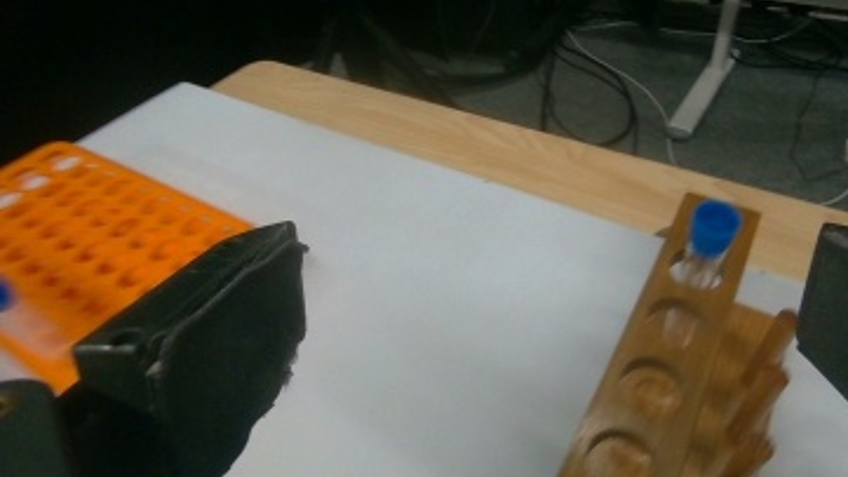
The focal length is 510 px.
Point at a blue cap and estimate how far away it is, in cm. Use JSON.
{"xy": [717, 217], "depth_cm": 18.2}
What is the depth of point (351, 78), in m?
1.629
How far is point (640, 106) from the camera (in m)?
1.524
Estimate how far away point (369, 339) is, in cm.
30.6
